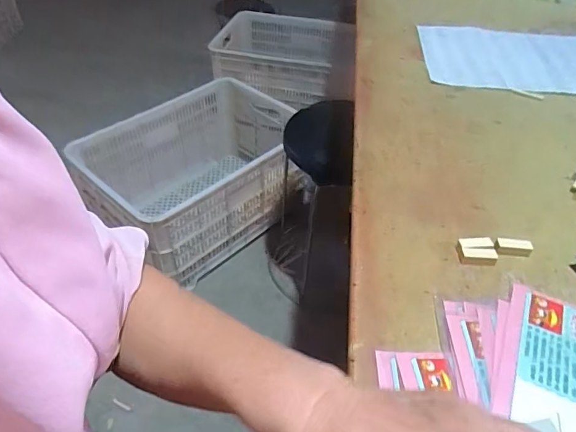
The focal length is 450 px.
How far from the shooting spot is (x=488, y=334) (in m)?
0.351

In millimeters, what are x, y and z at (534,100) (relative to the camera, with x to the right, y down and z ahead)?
(342, -161, 631)

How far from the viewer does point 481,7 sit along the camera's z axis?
3.237 ft

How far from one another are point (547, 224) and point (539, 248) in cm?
3.9

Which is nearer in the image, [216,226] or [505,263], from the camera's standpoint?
[505,263]

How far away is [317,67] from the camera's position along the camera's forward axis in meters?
1.734

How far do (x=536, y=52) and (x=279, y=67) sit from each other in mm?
1185

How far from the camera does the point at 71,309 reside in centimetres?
22.2

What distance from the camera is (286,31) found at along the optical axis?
2.126 metres

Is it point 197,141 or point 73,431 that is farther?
point 197,141

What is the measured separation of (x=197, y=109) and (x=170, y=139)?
15.5 cm

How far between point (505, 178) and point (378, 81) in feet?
0.823

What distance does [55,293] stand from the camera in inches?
8.56

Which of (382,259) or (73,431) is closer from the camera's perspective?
(73,431)

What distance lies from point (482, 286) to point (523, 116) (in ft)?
1.071

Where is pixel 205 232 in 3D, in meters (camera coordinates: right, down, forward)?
(-0.229, 0.045, 1.223)

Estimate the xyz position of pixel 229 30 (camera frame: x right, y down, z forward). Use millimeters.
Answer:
(-281, -895, 2142)

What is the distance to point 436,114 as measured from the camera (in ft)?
1.990

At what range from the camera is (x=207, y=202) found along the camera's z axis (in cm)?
116.3

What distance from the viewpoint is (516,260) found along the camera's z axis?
0.412 m

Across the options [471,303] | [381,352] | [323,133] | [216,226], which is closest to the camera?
[381,352]

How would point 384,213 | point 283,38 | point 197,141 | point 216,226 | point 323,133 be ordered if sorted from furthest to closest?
point 283,38, point 197,141, point 216,226, point 323,133, point 384,213

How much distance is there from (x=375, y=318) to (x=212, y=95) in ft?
4.450
